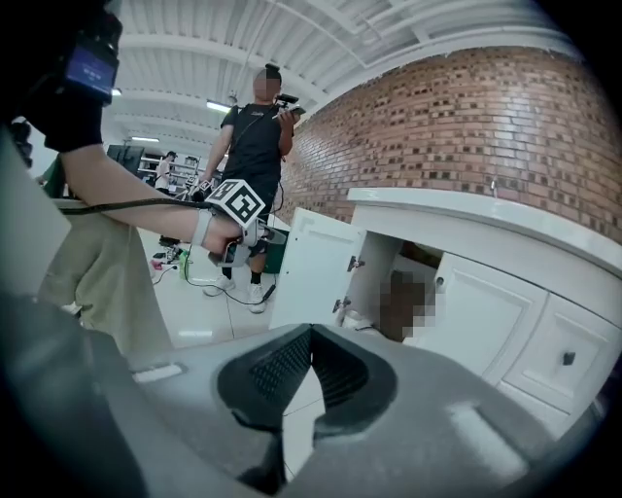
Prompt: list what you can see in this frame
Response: Gripper jaws, white cabinets with one door open, a brick wall, people, an arm with a marker cube, cables and ceiling lights.

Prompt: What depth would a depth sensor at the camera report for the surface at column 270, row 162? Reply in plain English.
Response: Measured from the camera, the surface at column 270, row 162 is 80.8 cm away.

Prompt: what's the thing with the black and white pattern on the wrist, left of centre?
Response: a fiducial marker cube

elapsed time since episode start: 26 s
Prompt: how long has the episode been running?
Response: It's been running for 26 s.

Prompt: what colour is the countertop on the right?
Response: white

